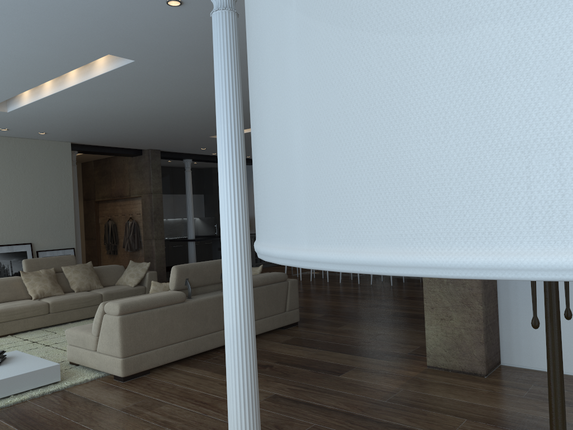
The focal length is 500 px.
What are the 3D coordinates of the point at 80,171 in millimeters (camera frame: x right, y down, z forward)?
(-5240, -1119, 12645)

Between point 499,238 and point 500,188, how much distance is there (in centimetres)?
3

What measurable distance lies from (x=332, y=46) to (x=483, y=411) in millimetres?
3604

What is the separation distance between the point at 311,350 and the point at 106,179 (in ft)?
28.0

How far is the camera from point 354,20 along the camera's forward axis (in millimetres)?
355

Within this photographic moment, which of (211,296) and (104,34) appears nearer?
(104,34)

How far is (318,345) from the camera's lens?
5.30 metres

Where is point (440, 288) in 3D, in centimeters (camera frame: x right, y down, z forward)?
(133, 63, 428)

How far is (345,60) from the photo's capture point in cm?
36

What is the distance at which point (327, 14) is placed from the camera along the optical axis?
0.37 meters

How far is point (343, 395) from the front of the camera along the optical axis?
382 cm

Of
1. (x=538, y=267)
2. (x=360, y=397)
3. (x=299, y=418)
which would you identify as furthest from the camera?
(x=360, y=397)

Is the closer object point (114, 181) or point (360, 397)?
point (360, 397)

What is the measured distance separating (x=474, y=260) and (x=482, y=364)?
423 centimetres

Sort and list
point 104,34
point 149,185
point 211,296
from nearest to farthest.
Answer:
point 104,34 → point 211,296 → point 149,185

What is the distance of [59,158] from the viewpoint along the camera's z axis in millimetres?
9247

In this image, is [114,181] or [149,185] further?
[114,181]

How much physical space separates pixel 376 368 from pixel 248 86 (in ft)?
11.8

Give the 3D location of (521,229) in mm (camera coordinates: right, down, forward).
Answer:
(137, 9, 289)

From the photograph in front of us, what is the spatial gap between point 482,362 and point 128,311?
10.0 ft

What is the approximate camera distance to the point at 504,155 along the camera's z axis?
29 centimetres

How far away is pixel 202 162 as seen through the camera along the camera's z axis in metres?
12.9

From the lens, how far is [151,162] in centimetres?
1082
